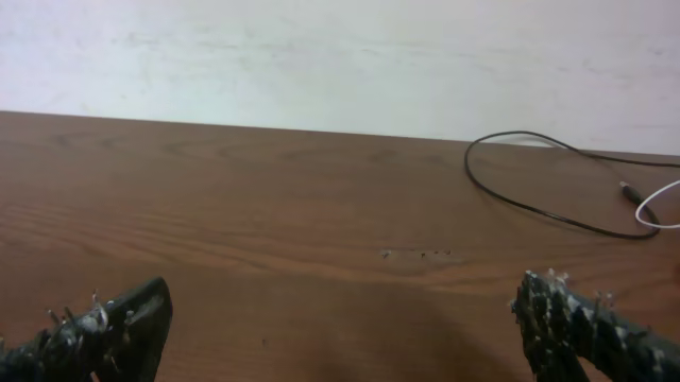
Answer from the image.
**Question:** In this picture, how far from the camera is point (282,261)? No need to be exact. Tell me briefly.
**Answer:** I'd estimate 34 cm.

**Question:** How far from point (109,185) is point (664,201)? No need to be exact. Tell me briefly.
**Answer:** Estimated: 74 cm.

**Question:** which is nearer, point (240,324) or point (109,185)
Tell me briefly.
**Answer:** I'd say point (240,324).

**Question:** How far is point (525,22) away from point (282,261)? No need to be exact. Tell me briefly.
**Answer:** Roughly 49 cm in a straight line.

